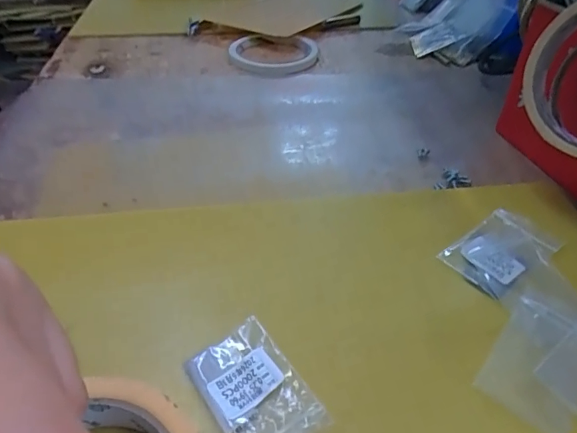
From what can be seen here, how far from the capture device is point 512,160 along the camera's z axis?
34.0 centimetres

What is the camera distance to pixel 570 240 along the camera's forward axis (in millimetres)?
264

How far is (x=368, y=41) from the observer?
537 mm

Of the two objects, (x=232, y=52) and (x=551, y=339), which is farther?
(x=232, y=52)

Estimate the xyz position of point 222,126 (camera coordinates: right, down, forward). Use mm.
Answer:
(-56, -77, 384)

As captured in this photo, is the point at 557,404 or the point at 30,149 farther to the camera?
the point at 30,149

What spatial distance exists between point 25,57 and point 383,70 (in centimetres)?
220.5

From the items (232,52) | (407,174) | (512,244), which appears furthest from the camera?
(232,52)

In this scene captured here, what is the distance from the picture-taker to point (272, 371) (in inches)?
7.84

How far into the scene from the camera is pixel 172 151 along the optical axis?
0.37 metres

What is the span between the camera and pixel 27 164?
0.34 meters

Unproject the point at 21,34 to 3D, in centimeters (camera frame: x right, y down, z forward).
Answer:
(-122.2, -83.1, 204.4)

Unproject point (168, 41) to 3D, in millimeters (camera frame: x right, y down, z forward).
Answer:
(-142, -207, 528)

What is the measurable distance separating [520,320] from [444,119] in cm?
20.4

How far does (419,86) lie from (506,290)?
25.1 cm

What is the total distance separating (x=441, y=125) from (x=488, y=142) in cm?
3.8

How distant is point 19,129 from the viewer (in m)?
0.37

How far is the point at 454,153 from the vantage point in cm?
34.3

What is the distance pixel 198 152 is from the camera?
1.212 feet

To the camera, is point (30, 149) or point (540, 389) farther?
point (30, 149)

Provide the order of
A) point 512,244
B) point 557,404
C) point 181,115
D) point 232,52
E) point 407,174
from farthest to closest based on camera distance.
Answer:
point 232,52, point 181,115, point 407,174, point 512,244, point 557,404

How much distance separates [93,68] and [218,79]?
14.2 cm

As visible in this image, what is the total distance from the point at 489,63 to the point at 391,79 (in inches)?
3.86
